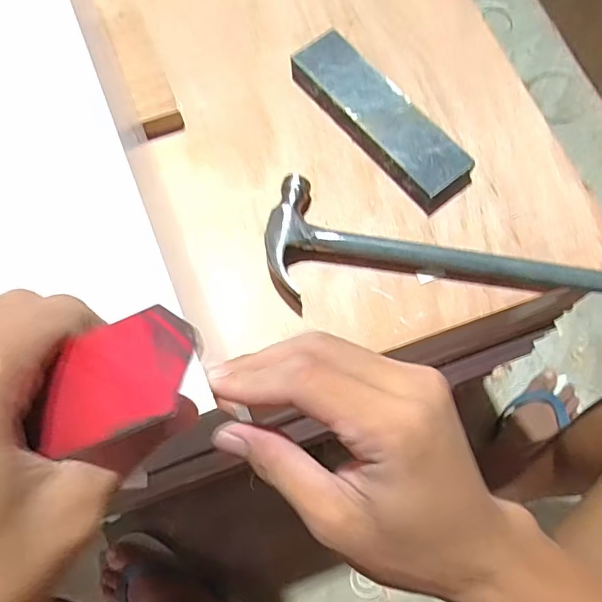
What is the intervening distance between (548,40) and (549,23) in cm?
4.2

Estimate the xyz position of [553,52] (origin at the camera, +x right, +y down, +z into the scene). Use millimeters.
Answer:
(532, -522, 1132)

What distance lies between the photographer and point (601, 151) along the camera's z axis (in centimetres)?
102.1

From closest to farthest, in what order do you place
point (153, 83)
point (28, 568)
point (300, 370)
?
point (28, 568), point (300, 370), point (153, 83)

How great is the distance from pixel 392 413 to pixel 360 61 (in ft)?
1.261

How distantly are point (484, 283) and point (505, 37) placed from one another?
960mm

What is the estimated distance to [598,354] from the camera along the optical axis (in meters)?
0.872

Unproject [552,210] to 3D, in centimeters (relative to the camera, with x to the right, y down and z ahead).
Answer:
(21.0, -7.5, 44.4)

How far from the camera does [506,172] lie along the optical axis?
0.460 m

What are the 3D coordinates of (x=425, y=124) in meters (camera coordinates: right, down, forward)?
(0.106, -0.150, 0.457)

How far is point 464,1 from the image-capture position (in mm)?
529

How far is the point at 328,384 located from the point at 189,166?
1.065 feet

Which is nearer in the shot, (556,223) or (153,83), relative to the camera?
(556,223)

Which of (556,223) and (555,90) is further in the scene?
(555,90)

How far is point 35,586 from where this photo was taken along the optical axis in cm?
14.6

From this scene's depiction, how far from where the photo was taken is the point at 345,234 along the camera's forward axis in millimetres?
428

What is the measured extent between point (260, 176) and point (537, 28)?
97.7 cm

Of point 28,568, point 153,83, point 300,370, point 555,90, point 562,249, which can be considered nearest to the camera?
point 28,568

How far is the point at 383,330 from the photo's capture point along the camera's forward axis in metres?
0.415

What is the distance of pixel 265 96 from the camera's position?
50.3 centimetres

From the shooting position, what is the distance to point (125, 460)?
7.20 inches

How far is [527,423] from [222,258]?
57.4cm

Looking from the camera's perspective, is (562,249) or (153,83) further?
(153,83)
